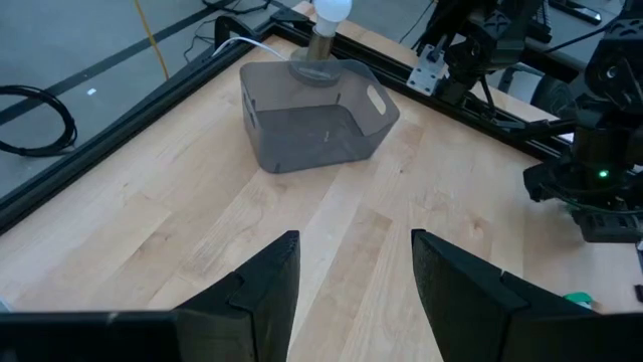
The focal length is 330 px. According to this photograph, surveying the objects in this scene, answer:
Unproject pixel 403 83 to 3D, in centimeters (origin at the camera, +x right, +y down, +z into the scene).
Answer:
(14.9, -18.9, 61.0)

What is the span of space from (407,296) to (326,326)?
0.340ft

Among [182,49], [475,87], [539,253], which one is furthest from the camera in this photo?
[182,49]

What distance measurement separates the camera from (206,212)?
0.379 meters

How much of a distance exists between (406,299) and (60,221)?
0.381 m

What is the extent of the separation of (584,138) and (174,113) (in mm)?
536

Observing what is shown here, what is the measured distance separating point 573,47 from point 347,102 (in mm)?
639

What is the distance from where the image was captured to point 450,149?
1.812 ft

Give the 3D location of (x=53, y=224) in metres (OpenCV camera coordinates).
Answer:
(-0.278, 0.041, 0.332)

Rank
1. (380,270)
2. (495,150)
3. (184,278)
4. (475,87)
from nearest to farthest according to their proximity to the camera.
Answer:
(184,278)
(380,270)
(495,150)
(475,87)

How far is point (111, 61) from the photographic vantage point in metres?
1.726

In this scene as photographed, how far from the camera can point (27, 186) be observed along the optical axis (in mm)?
333

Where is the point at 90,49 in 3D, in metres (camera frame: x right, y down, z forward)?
(-1.269, -0.733, 1.752)

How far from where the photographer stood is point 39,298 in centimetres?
29.1

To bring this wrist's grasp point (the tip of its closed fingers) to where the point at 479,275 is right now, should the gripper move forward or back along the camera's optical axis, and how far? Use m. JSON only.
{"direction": "back", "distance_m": 0.037}

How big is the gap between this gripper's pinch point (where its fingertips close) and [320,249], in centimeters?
28.1

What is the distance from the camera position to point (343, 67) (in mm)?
508

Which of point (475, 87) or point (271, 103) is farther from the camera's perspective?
point (475, 87)

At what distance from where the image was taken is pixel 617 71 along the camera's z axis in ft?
1.160

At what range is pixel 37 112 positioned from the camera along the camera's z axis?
1429 millimetres

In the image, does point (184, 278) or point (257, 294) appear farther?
point (184, 278)

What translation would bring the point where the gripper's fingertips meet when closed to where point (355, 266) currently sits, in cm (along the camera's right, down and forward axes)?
(2.6, 7.7, 27.1)

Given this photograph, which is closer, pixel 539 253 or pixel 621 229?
pixel 621 229

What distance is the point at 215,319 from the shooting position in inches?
1.72

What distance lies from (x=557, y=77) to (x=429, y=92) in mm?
426

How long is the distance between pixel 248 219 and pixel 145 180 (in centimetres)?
13.2

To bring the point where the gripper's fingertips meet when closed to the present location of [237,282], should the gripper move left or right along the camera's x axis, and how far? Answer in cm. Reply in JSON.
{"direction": "left", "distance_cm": 2.8}
